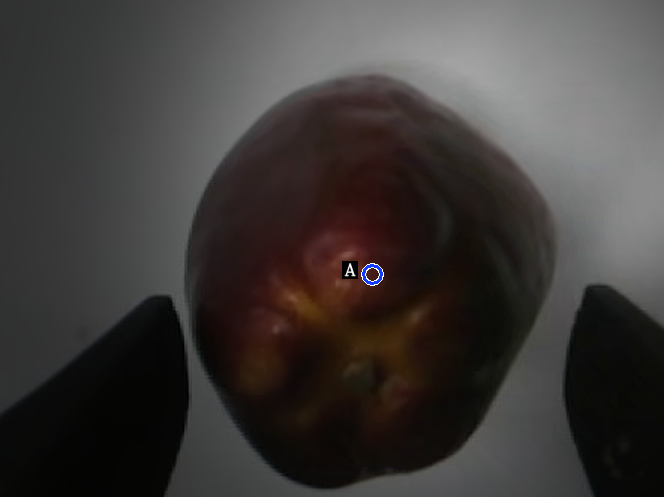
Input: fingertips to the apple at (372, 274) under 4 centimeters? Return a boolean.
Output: True
